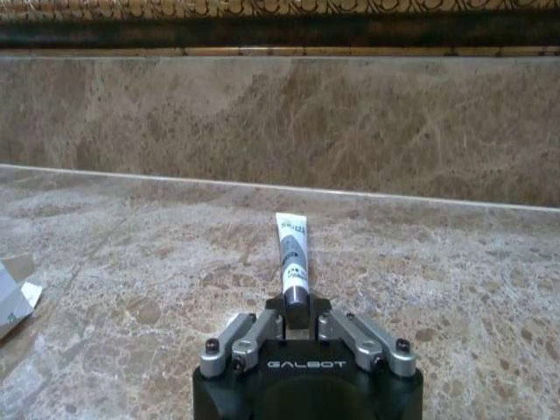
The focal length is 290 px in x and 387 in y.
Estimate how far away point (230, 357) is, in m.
0.134
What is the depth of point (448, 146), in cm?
31.9
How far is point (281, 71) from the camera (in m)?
0.327
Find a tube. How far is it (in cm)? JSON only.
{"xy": [292, 225], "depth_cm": 27.6}
